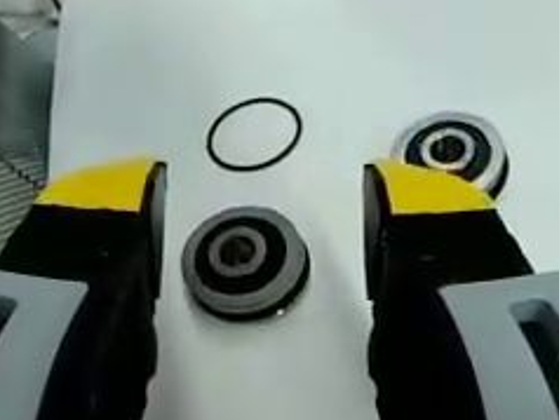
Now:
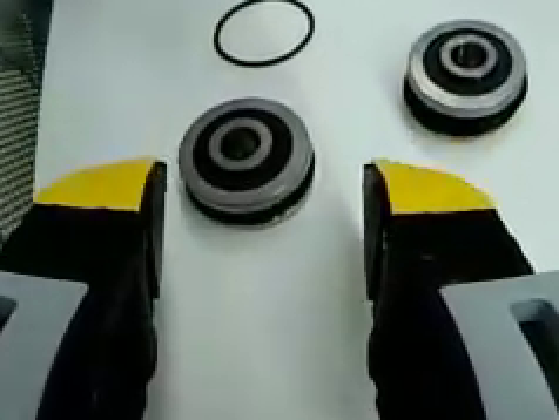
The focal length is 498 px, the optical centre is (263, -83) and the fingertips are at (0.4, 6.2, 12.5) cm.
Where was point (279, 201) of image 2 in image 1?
[277, 300]
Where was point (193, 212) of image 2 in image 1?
[199, 311]
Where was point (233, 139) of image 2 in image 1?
[231, 247]
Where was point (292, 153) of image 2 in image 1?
[286, 257]
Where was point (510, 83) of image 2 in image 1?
[491, 169]
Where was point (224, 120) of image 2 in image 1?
[221, 229]
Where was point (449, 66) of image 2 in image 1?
[430, 162]
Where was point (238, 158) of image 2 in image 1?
[236, 264]
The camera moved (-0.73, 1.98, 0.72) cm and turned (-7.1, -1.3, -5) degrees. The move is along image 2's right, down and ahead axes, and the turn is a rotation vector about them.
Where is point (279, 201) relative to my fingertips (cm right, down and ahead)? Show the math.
Same point in image 1: (277, 300)
Lens distortion: too large to triangulate
Depth: about 12.7 cm
Right of the camera: about 0.5 cm
Down from the camera: about 8.2 cm
Offset = (right, down, depth) - fingertips = (0.5, 8.2, 12.7) - (0.4, 6.2, 12.5) = (0.1, 2.0, 0.2) cm
Is that point where the fingertips would close? no
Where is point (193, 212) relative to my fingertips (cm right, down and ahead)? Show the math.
Same point in image 1: (199, 311)
Lens distortion: too large to triangulate
Depth: about 14.0 cm
Right of the camera: about -2.3 cm
Down from the camera: about 9.6 cm
Offset = (right, down, depth) - fingertips = (-2.3, 9.6, 14.0) - (0.4, 6.2, 12.5) = (-2.7, 3.4, 1.5) cm
Is that point where the fingertips would close? no
